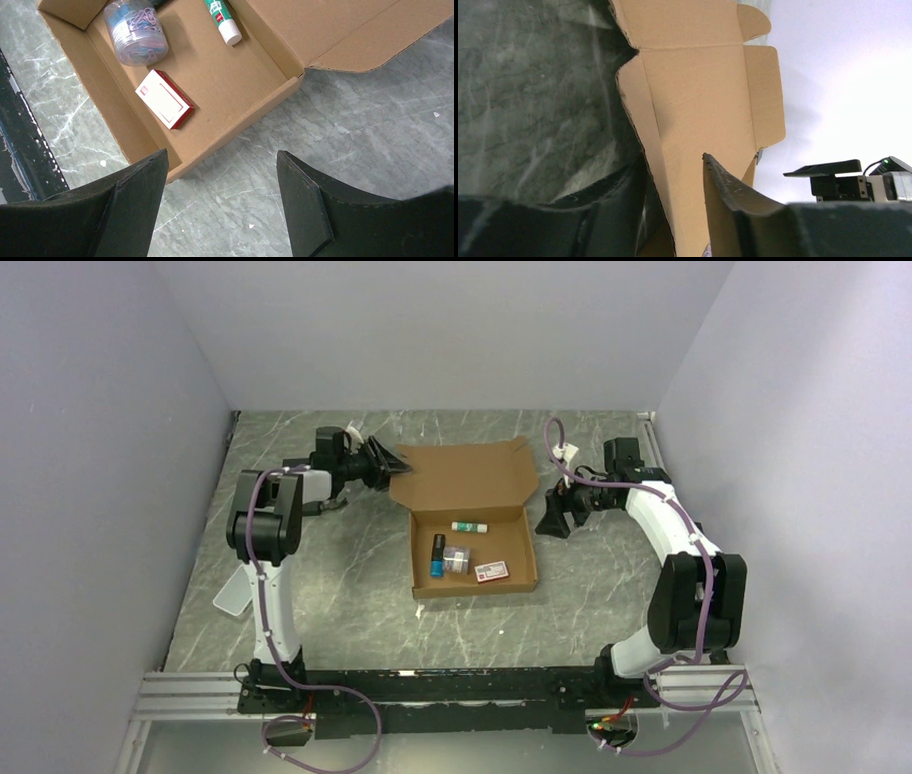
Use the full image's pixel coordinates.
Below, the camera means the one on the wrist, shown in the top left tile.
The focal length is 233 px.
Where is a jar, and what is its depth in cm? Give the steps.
Position in the image: (136, 32)
Opposite edges: (111, 39), (160, 24)
Size in pixels = sqrt((160 - 111)^2 + (39 - 24)^2) = 51 px
Physical size: about 5.6 cm
Depth = focal length * physical size / size in pixels = 233 * 5.6 / 51 = 25.6 cm
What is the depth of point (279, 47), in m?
0.21
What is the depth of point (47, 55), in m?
0.35
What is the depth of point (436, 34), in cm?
22.1
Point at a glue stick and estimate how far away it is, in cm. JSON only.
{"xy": [222, 19], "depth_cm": 25.4}
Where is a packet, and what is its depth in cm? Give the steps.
Position in the image: (164, 99)
Opposite edges: (145, 77), (183, 120)
Size in pixels = sqrt((183 - 145)^2 + (120 - 77)^2) = 57 px
Physical size: about 7.1 cm
Depth = focal length * physical size / size in pixels = 233 * 7.1 / 57 = 29.0 cm
